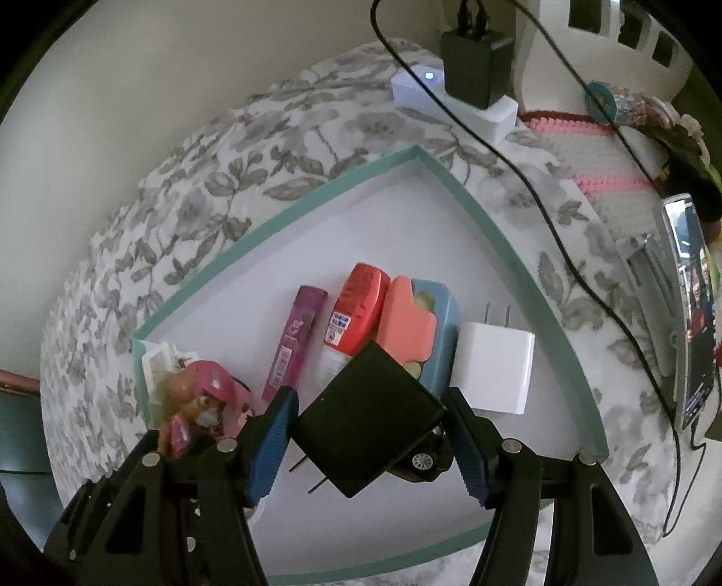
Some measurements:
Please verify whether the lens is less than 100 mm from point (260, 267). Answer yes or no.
No.
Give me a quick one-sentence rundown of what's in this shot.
A gripper holds a black plug adapter over a teal-rimmed white tray of small items, including a purple tube, a red bottle, a white adapter and a doll, on a floral cloth.
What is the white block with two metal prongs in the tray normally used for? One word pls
Charging
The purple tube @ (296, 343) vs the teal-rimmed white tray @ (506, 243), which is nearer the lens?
The teal-rimmed white tray.
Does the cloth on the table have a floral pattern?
Yes, it has grey flowers and leaves on it.
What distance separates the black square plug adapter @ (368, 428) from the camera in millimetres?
Approximately 95 mm.
